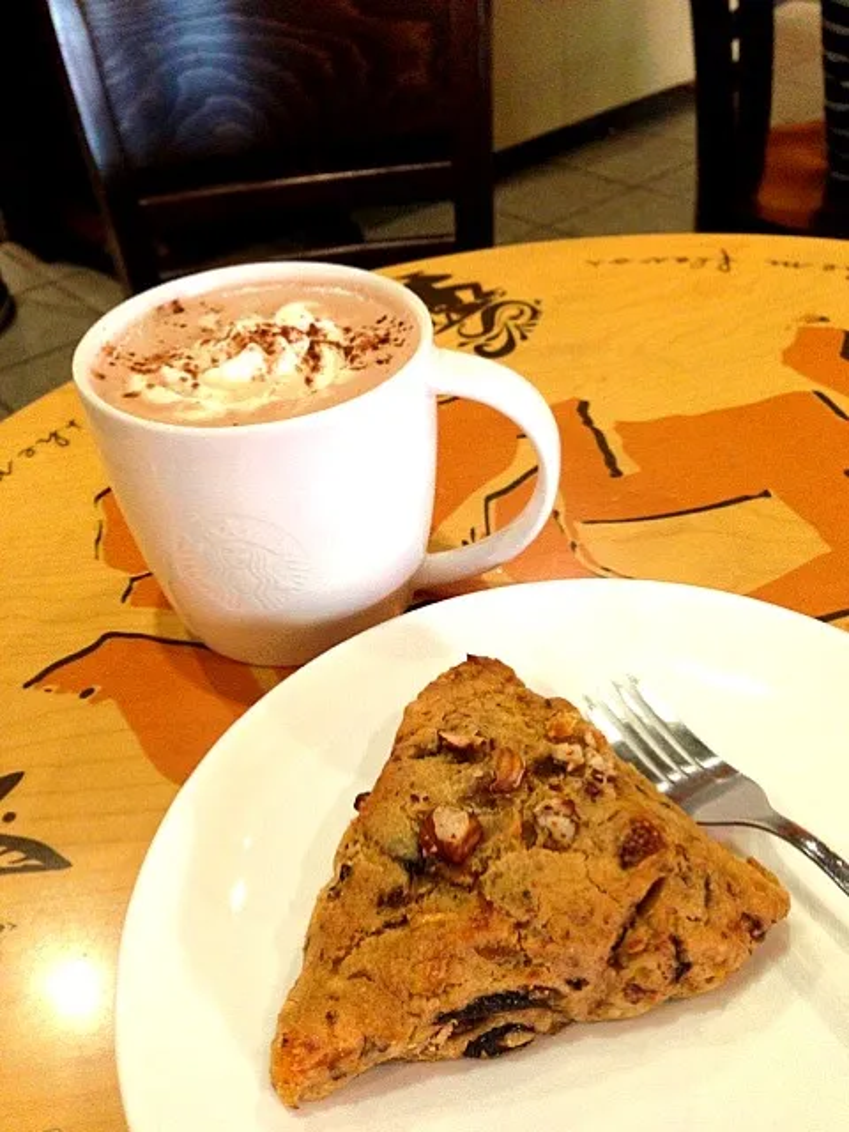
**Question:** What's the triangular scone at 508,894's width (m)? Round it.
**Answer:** about 0.10m

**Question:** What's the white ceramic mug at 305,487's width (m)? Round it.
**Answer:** about 0.10m

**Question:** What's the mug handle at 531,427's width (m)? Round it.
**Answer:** about 0.04m

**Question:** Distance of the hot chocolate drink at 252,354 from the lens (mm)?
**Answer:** about 456mm

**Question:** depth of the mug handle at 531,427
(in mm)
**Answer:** about 462mm

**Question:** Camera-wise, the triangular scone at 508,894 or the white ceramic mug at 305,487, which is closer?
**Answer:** the triangular scone

